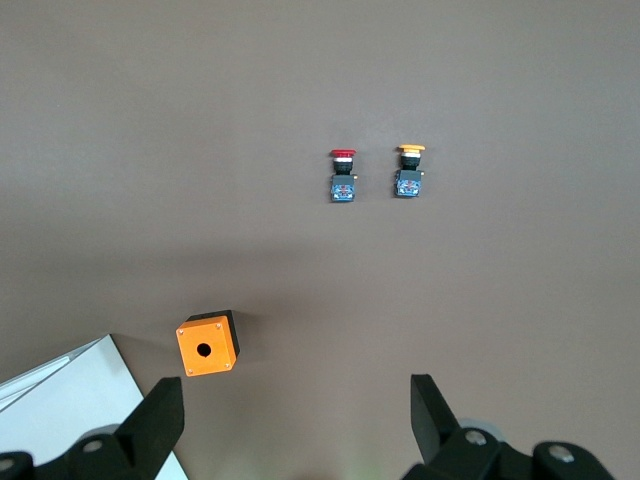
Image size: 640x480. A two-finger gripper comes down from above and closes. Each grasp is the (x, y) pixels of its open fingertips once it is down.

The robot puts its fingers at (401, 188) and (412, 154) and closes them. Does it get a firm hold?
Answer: No

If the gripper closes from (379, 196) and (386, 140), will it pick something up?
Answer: No

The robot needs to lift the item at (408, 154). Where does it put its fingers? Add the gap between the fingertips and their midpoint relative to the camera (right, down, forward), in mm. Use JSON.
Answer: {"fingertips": [[389, 170], [424, 172]], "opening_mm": 54, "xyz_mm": [131, -108, 596]}

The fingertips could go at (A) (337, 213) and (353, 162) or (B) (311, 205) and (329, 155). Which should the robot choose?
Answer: A

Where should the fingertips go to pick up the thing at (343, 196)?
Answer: [[325, 187], [359, 187]]

